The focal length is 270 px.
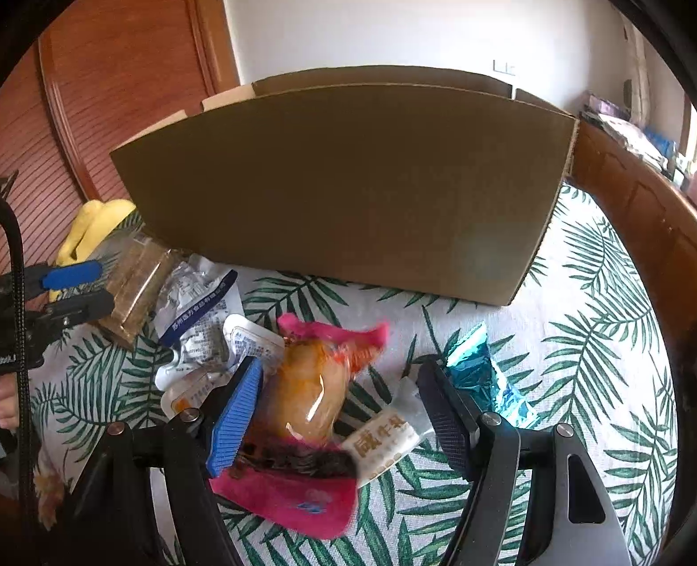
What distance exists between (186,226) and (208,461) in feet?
0.588

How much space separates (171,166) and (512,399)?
0.235 meters

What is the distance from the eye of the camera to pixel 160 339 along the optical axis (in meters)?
0.137

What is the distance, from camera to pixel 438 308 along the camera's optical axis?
0.162 m

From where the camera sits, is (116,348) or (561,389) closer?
(561,389)

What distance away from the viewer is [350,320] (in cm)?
16.1

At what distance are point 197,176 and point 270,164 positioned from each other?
0.056 m

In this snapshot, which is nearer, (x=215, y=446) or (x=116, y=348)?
(x=215, y=446)

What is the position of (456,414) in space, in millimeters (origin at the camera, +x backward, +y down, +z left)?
(-75, 41, -35)

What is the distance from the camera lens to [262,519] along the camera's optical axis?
87 millimetres

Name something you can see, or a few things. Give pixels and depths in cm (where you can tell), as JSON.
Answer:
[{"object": "teal wrapper", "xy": [477, 373], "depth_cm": 11.3}, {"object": "open cardboard box", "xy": [339, 186], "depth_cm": 12.4}, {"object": "grain bar", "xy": [135, 284], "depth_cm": 16.0}, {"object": "red packet", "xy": [304, 395], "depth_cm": 10.0}, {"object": "wooden footboard", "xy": [636, 218]}, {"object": "small white packet", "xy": [383, 440], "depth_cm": 10.1}]

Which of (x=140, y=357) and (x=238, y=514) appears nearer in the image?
(x=238, y=514)

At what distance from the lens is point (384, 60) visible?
4.494 feet

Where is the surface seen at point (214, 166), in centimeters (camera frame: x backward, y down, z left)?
(-13.0, -6.6, 7.5)

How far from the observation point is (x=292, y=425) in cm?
9.4

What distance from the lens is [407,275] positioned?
15.9 cm

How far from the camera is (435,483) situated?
3.72 inches

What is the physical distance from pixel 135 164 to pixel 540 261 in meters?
0.320
